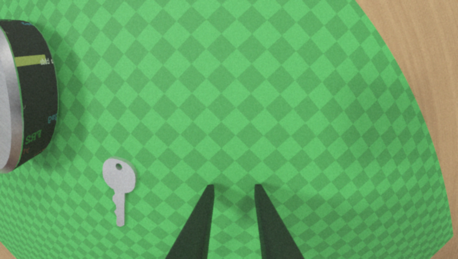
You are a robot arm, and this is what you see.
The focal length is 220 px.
[request] Compute the depth of the point at (295, 186) in camera coordinates.
[reply] 4.3 inches, roughly.
[request] Looking at this photo, what's the depth of the point at (269, 51)?
[reply] The camera is 3.5 inches from the point at (269, 51).
[request] Which is closer to where the photo was taken from, the key at (120, 183) or the point at (2, 124)?
[reply] The point at (2, 124) is in front.
